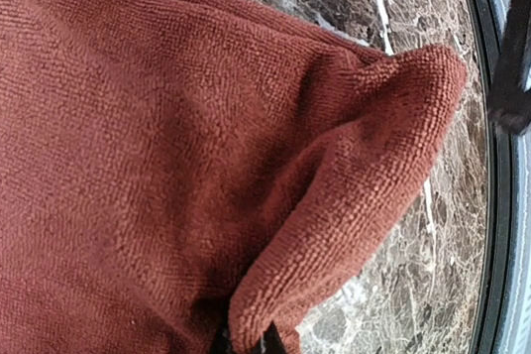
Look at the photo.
- the brown towel at (129, 140) fingertip range (centimeters): 6.6
